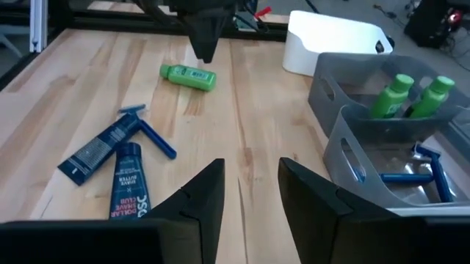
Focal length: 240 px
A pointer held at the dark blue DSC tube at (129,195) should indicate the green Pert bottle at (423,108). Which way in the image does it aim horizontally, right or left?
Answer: Right
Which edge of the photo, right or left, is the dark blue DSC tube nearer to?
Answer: Left
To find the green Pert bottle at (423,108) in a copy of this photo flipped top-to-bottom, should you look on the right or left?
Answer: Right
